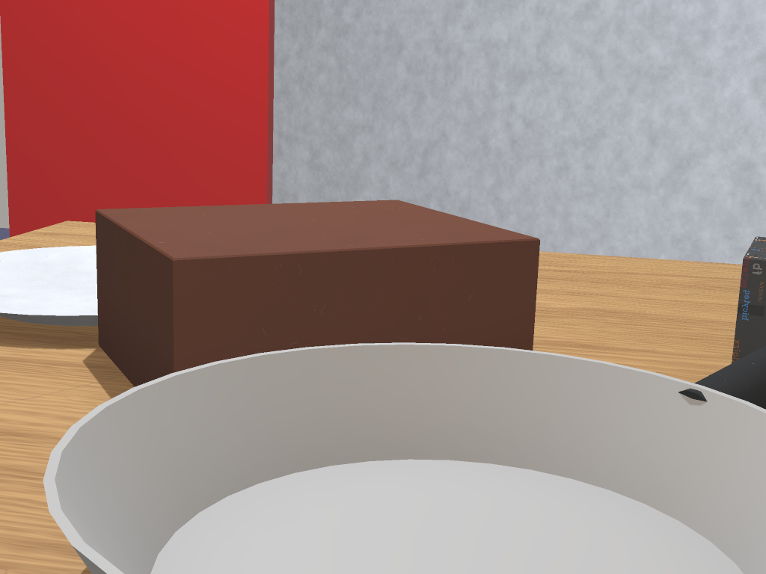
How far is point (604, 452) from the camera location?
1.291ft

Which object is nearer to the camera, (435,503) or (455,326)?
(435,503)

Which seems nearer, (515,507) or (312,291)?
(515,507)

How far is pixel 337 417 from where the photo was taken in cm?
40.8

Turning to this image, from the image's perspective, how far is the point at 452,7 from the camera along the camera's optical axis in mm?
3858

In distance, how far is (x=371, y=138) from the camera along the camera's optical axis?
4.260 metres

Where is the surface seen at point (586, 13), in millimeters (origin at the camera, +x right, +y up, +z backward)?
(681, 919, -3439)

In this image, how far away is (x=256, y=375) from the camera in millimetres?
397

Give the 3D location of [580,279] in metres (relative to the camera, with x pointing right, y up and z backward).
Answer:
(0.155, 0.006, -0.802)

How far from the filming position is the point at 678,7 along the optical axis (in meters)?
3.196

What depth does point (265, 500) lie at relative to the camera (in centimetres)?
36.7

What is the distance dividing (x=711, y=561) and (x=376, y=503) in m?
0.115

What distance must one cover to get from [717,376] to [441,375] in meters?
0.108

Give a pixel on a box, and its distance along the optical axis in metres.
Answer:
(304,281), 0.453 metres

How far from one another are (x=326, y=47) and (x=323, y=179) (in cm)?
56.4

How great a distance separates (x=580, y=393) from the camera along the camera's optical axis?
0.407 m

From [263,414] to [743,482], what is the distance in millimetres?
175

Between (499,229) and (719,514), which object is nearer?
(719,514)
